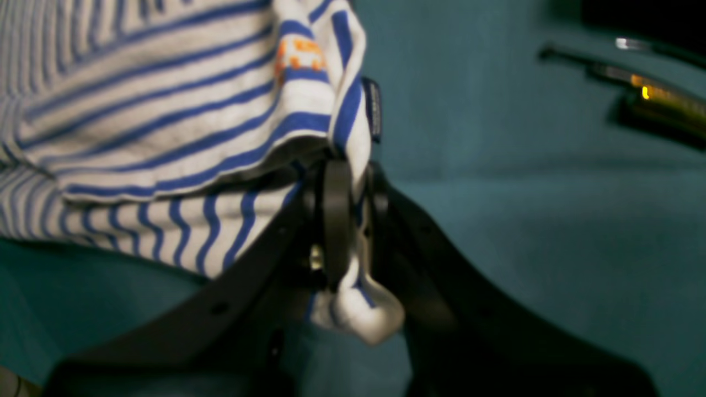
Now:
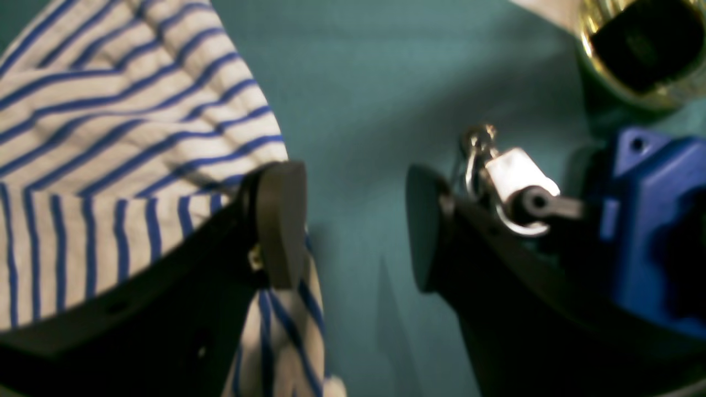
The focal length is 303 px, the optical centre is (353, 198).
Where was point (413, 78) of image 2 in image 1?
out of view
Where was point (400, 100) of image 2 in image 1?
out of view
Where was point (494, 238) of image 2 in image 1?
on the gripper
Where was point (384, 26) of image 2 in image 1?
out of view
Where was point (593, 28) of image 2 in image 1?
out of view
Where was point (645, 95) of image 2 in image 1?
out of view
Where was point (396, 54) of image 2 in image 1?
out of view
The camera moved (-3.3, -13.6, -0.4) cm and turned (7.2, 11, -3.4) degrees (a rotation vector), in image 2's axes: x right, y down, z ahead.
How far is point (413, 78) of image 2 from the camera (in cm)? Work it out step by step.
Match in image 1: out of view, so can't triangulate
Estimated depth ≈ 18.1 cm
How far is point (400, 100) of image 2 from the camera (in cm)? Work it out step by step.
Match in image 1: out of view, so can't triangulate
Estimated depth ≈ 18.0 cm
